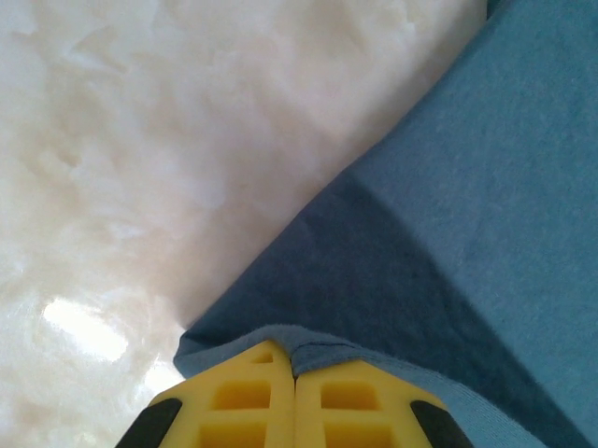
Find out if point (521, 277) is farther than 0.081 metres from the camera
Yep.
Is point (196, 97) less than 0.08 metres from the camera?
Nope.
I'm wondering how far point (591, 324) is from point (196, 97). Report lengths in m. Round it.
0.24 metres.
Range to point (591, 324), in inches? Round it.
8 inches.
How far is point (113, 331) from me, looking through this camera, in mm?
149 millimetres.
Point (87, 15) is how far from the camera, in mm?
136 millimetres.
